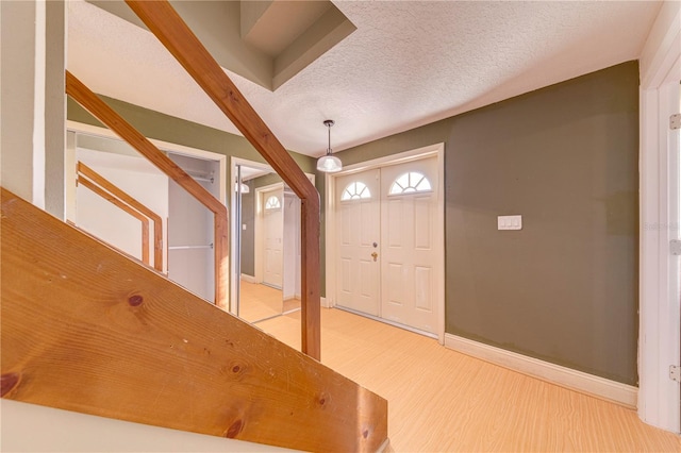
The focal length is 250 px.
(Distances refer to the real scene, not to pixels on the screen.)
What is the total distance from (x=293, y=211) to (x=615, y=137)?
10.4 ft

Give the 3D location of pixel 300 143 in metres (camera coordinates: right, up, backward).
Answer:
(-0.52, 1.09, -3.27)

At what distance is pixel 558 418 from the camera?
1572 millimetres

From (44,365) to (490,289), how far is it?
2.63m

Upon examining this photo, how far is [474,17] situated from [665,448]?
2.55 meters

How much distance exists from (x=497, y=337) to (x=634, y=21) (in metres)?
2.27

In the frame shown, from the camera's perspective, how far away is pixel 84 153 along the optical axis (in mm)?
2115

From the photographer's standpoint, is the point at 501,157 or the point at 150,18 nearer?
the point at 150,18

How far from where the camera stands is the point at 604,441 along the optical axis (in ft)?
4.61

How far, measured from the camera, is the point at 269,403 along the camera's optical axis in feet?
2.21

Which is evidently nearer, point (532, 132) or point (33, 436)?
point (33, 436)

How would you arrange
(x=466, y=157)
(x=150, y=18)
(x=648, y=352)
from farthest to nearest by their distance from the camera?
(x=466, y=157) → (x=648, y=352) → (x=150, y=18)

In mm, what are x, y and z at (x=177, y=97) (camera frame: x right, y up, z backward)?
(-1383, 1095, -2125)

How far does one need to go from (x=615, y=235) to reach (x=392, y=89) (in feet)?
6.24

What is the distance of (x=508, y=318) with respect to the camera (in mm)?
2156

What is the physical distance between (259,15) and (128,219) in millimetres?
2059

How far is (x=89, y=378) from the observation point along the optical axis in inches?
15.5

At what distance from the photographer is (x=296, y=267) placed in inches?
144

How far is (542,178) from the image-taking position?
200 centimetres

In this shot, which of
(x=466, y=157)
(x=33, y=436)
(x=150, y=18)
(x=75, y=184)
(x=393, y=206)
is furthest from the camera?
(x=393, y=206)

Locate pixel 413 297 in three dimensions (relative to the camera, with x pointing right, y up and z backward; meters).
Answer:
(0.85, -0.83, -2.93)

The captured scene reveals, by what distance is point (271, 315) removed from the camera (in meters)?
3.23

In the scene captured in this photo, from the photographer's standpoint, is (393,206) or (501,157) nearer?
(501,157)
